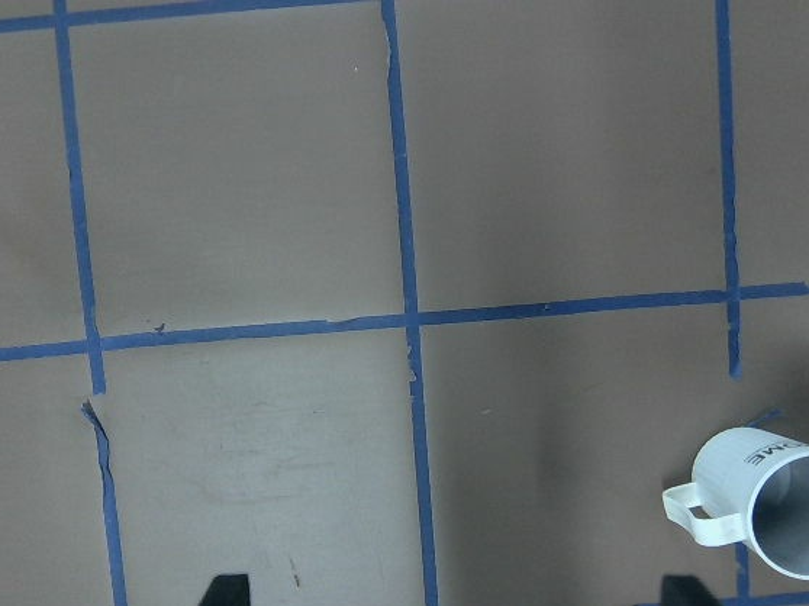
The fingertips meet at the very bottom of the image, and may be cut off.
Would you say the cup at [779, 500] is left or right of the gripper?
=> For the cup at [779, 500], it's right.
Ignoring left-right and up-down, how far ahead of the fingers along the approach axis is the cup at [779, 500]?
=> I'd say 34.0 centimetres.
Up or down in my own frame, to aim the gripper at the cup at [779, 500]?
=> The gripper should go down.
